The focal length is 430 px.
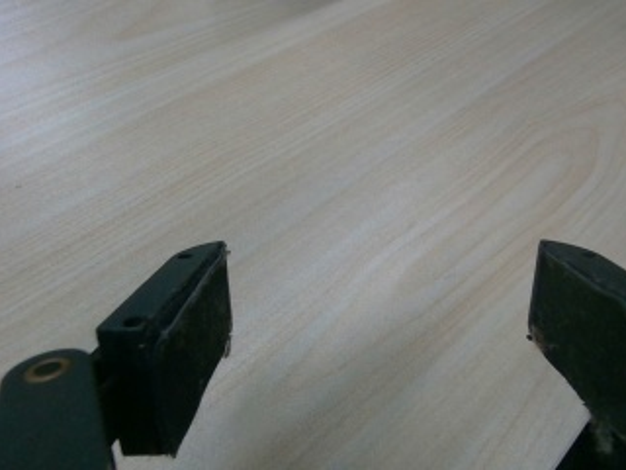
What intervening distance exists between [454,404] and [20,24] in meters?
0.247

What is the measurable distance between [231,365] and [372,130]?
4.33 inches

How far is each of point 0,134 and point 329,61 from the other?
13.8 cm

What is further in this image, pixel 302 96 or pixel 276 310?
pixel 302 96

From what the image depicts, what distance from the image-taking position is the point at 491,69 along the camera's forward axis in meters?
0.205

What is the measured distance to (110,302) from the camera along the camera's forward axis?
0.449 ft

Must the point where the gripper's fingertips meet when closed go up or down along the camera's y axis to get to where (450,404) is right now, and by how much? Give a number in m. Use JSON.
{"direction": "down", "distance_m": 0.042}

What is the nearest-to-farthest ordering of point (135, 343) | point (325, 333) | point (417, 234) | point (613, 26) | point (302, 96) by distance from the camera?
point (135, 343)
point (325, 333)
point (417, 234)
point (302, 96)
point (613, 26)

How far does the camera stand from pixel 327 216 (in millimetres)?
156

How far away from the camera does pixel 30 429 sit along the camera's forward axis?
52 mm

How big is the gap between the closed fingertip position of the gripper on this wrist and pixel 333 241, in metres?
0.040

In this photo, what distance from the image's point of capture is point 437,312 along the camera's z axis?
137mm

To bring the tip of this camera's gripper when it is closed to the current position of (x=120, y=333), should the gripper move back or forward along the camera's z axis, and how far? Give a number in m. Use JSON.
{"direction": "back", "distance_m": 0.049}

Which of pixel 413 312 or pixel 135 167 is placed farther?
pixel 135 167

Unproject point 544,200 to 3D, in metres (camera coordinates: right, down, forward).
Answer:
(0.093, -0.014, 0.162)

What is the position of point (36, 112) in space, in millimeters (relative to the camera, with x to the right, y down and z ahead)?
(-111, -49, 180)

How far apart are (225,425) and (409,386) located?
53 mm

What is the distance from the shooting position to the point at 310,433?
0.117 metres

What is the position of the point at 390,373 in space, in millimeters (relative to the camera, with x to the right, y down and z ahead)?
(23, 42, 126)

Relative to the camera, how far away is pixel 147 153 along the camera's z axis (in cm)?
17.0

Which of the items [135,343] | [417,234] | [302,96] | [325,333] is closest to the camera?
[135,343]

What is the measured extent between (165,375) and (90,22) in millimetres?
209

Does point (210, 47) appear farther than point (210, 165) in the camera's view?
Yes

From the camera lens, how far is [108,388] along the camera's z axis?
6.4 centimetres

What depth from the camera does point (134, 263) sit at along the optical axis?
0.474 feet

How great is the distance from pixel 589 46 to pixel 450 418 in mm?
217

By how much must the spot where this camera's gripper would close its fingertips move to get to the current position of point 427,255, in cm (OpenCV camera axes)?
(2.2, 0.0, 3.6)
